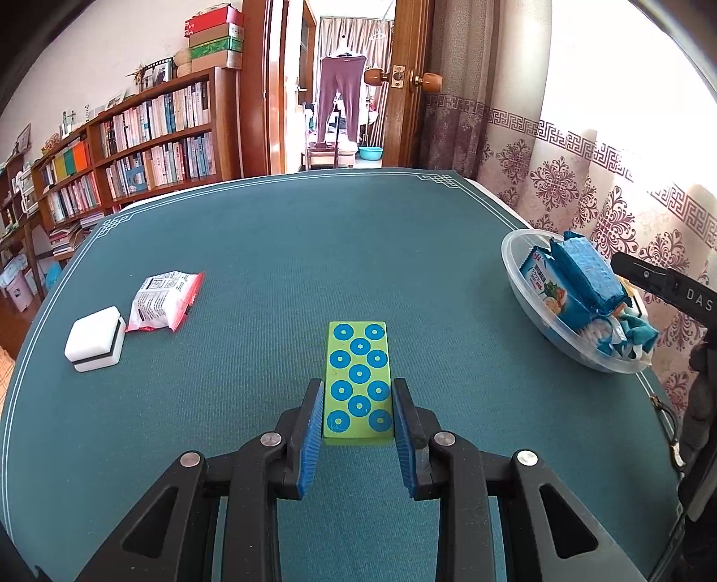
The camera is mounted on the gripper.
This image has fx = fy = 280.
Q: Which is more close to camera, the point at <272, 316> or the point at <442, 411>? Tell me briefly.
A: Should be the point at <442, 411>.
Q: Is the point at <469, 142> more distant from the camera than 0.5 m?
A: Yep
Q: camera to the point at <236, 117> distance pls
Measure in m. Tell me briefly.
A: Looks like 0.943 m.
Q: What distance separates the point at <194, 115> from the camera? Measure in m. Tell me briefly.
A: It's roughly 0.798 m from the lens.
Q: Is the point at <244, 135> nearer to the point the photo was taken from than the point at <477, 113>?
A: Nope
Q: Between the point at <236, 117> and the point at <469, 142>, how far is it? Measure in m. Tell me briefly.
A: Just about 1.024 m.
